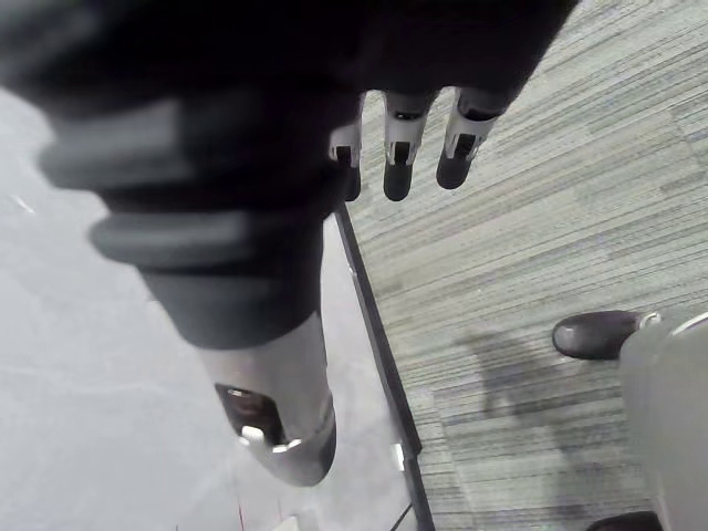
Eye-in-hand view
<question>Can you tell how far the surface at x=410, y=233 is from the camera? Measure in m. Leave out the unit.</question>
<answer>0.724</answer>
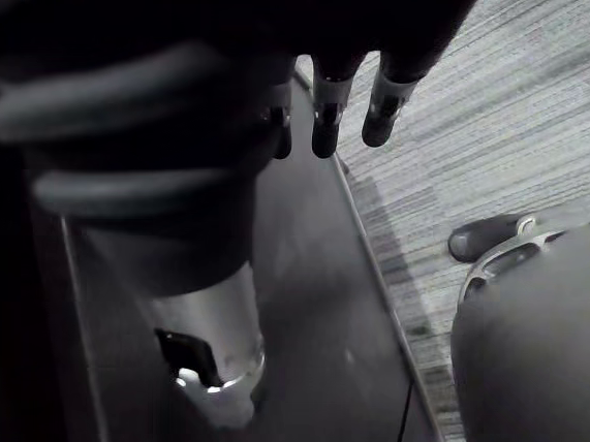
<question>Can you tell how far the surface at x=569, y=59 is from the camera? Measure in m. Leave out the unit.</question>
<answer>0.540</answer>
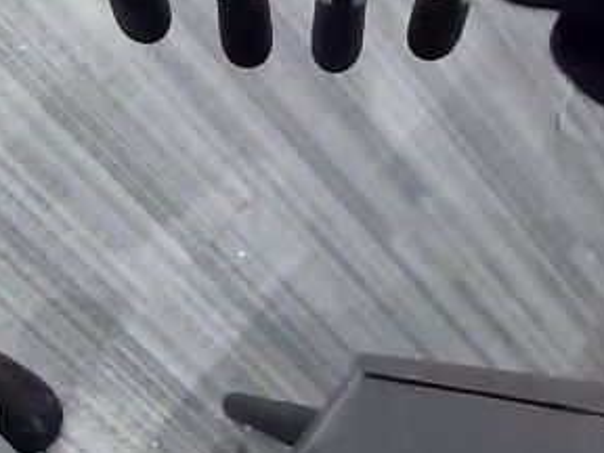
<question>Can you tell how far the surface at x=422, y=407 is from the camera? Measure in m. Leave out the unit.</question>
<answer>0.353</answer>
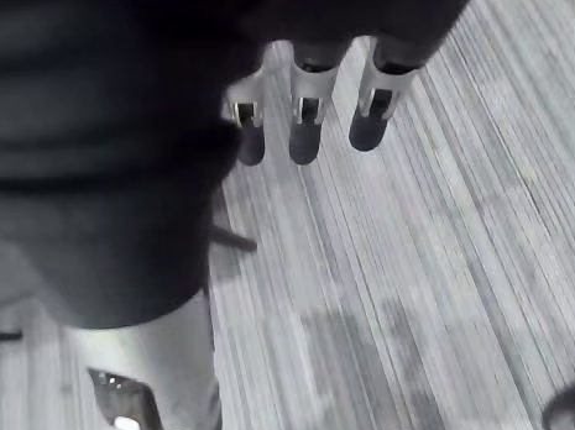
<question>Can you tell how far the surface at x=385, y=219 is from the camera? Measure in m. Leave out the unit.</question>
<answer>0.678</answer>
